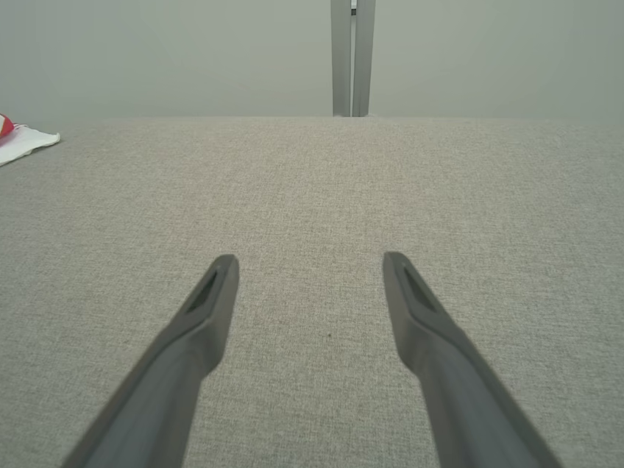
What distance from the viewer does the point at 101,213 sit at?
1.030 feet

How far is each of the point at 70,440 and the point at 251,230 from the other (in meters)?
0.17

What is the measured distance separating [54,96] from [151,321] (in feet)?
2.77

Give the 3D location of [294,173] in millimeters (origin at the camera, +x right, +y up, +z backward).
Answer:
(-16, 58, -346)

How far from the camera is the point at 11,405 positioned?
202mm

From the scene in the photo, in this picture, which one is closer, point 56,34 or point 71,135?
point 71,135

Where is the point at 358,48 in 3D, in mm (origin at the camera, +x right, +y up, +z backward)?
(87, 343, -673)

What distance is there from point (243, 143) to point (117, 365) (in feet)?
0.88

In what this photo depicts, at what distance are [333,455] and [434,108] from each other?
2.279 ft

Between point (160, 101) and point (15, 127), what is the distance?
13.74 inches

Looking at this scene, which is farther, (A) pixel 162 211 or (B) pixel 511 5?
(B) pixel 511 5

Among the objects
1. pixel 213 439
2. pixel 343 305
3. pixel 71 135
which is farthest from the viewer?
pixel 71 135

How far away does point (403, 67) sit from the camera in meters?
0.68

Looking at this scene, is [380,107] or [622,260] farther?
[380,107]

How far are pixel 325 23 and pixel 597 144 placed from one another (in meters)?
0.48

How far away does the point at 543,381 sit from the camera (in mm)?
198

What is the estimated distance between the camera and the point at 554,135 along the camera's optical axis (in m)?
0.40

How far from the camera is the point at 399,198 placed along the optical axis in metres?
0.31

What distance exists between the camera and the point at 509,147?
37.7 cm

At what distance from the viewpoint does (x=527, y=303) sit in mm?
231

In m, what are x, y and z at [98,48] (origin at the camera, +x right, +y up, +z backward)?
(-0.443, 0.386, -0.722)

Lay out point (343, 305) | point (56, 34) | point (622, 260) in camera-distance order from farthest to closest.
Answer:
point (56, 34), point (622, 260), point (343, 305)

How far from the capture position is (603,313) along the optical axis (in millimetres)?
225
